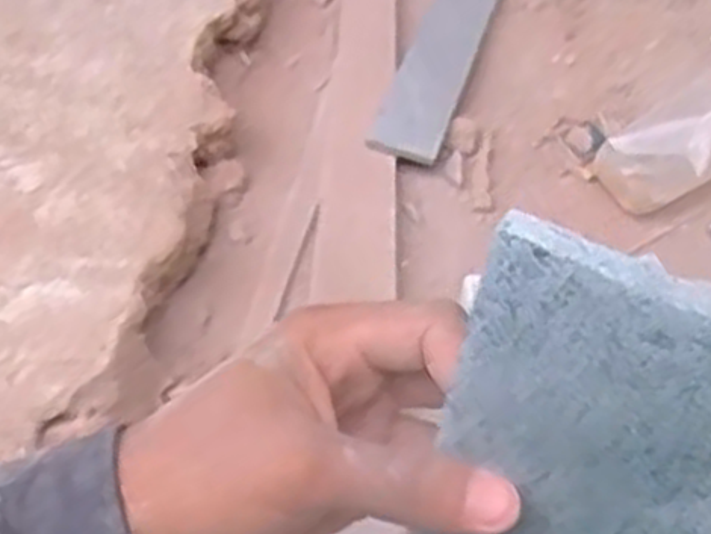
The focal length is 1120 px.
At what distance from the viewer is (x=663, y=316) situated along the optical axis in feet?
0.823

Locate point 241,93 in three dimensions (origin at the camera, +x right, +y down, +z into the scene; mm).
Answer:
(-103, -156, 1033)

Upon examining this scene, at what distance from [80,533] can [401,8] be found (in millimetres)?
916

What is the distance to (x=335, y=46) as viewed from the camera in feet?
3.644

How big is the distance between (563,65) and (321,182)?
29.5cm

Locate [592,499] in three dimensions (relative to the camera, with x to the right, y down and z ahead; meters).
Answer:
(0.063, 0.062, 0.294)

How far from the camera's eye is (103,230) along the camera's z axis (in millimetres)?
847

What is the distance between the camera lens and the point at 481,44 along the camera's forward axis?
111.2 cm

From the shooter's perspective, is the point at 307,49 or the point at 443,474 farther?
the point at 307,49

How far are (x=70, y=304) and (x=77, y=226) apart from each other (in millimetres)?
72

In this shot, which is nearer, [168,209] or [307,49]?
[168,209]

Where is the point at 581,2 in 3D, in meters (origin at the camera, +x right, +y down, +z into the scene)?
(0.231, -0.268, 1.173)

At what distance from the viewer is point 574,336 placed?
0.266 meters

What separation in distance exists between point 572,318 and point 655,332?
0.020m

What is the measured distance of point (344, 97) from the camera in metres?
1.052

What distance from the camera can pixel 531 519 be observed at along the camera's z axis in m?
0.309

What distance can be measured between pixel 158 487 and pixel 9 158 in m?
0.652

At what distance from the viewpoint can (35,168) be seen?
0.889 m

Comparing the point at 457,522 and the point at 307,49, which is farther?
the point at 307,49

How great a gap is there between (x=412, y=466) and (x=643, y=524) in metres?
0.063

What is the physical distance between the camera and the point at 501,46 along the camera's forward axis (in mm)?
1120

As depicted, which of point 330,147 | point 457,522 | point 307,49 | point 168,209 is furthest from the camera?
point 307,49

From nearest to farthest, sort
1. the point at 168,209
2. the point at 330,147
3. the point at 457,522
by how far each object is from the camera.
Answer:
the point at 457,522 < the point at 168,209 < the point at 330,147
